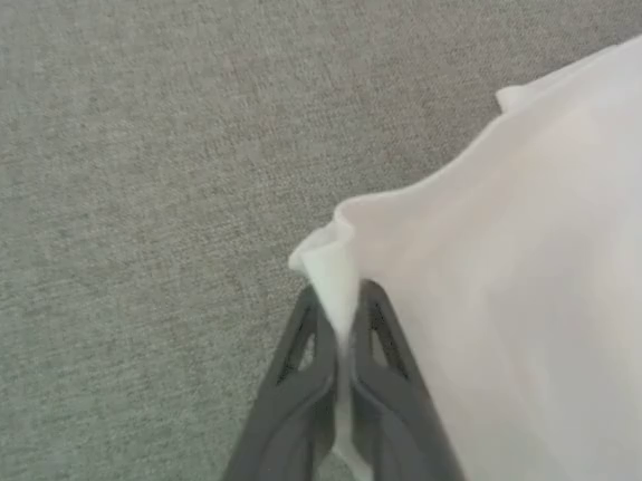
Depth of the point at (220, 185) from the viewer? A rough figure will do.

15 cm

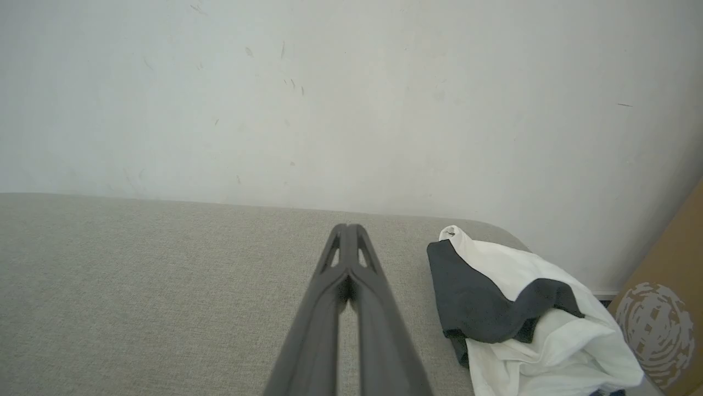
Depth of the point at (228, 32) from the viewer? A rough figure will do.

48 cm

